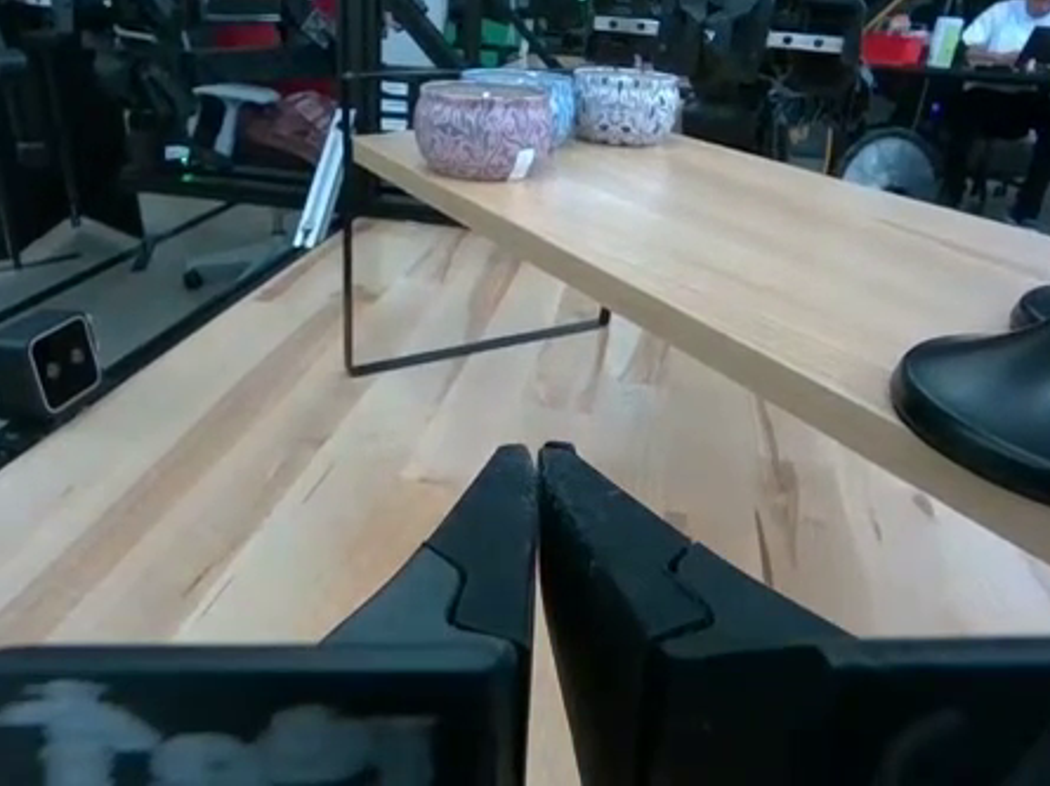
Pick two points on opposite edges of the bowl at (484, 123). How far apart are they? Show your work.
Physical size ≈ 6.0 cm
Opposite edges: (415, 126), (552, 137)
Size in pixels = sqrt((552 - 415)^2 + (137 - 126)^2) = 137 px
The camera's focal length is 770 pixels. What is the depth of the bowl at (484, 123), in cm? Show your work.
Distance from the camera = focal length * physical size / size in pixels = 770 * 6.0 / 137 = 33.7 cm
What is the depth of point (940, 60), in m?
3.184
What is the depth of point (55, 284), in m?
2.718
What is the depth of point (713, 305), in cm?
21.9
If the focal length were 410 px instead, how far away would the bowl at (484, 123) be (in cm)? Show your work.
Distance from the camera = focal length * physical size / size in pixels = 410 * 6.0 / 137 = 18.0 cm
